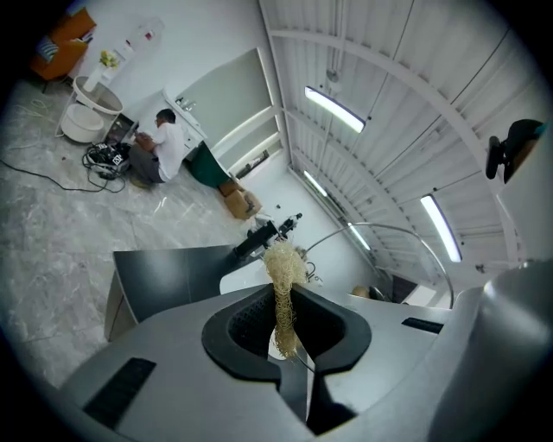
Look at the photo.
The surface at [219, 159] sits 125.2in from the camera.
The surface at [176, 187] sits 64.2in from the camera.
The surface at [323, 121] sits 92.2in from the camera.
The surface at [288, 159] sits 196.9in from the camera.
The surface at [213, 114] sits 81.3in from the camera.
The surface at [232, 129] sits 106.9in from the camera.
